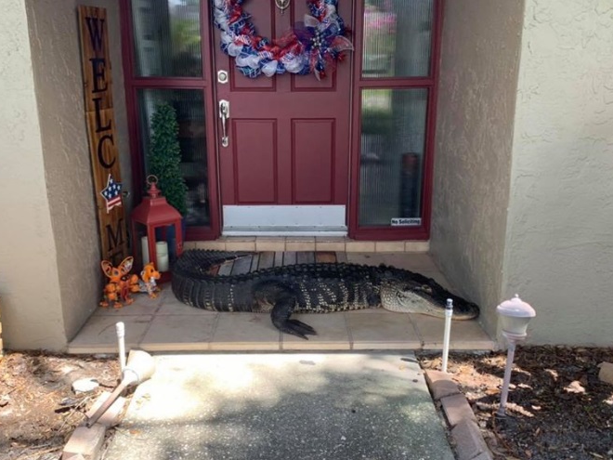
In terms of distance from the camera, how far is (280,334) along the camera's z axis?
12.1ft

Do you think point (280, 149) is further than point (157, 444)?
Yes

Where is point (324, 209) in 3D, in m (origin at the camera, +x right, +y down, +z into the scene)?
(0.17, -0.19, 5.25)

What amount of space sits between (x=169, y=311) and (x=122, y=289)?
1.33 feet

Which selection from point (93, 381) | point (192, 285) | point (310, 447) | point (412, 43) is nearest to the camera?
point (310, 447)

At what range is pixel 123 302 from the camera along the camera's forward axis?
411 centimetres

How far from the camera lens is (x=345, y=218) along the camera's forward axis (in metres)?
5.26

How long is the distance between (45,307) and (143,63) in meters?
2.27

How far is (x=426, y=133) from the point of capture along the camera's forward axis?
4.99m

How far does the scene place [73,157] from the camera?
365 cm

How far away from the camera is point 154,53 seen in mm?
4773

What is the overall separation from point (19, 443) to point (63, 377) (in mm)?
568

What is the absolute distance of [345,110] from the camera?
4994mm

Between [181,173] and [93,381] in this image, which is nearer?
[93,381]

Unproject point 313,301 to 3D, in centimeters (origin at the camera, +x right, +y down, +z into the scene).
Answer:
(5, 49, 396)

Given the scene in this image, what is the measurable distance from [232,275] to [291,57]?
1891 mm

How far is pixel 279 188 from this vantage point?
520cm

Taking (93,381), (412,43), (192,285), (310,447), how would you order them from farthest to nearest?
(412,43) > (192,285) > (93,381) > (310,447)

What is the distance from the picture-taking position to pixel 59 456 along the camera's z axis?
260 cm

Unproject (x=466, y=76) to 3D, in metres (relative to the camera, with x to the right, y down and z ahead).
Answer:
(1.14, -1.09, 4.08)

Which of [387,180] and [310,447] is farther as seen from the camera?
[387,180]

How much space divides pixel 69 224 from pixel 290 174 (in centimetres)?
213

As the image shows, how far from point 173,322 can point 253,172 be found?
5.88 ft
